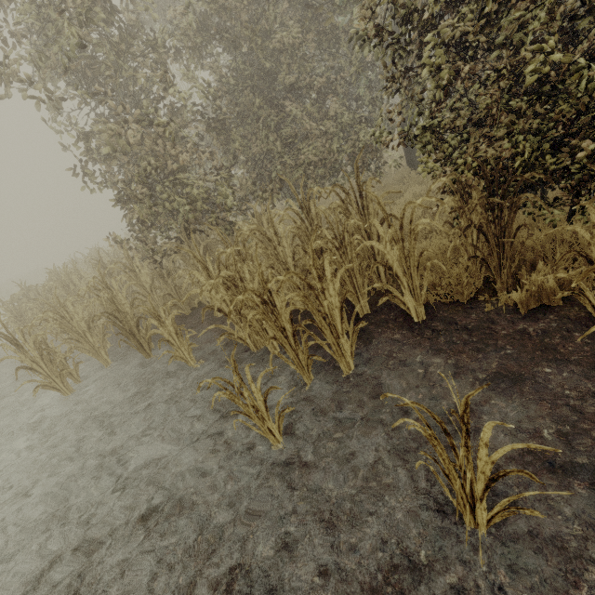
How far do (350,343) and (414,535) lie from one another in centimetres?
173

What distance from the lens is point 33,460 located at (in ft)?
14.5

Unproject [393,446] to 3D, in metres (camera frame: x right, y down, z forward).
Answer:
(0.82, 1.27, 2.53)

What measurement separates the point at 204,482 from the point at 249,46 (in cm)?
826

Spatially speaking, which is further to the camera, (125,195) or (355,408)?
(125,195)

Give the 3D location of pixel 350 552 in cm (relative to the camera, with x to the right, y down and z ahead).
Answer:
(36, 174, 203)

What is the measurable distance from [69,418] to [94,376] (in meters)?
1.21

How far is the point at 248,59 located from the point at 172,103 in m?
2.93

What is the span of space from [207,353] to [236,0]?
6.97m

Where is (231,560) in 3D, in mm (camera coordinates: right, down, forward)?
(-508, 2007, 2273)

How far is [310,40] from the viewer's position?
22.6 feet

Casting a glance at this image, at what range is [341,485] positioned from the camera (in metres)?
2.42

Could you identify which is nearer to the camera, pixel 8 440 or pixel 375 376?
pixel 375 376

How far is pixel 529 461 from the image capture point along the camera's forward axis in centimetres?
207

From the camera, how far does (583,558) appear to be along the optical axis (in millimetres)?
1609

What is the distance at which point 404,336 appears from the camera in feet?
11.9

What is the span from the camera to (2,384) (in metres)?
7.99

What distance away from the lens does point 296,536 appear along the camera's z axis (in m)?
2.23

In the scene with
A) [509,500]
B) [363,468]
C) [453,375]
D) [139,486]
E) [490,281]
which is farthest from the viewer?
[490,281]

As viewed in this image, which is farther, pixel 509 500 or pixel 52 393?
pixel 52 393

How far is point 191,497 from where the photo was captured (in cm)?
285

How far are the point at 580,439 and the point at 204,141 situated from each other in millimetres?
12759

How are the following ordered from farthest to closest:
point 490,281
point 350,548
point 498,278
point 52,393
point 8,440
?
point 52,393 > point 8,440 > point 490,281 > point 498,278 > point 350,548
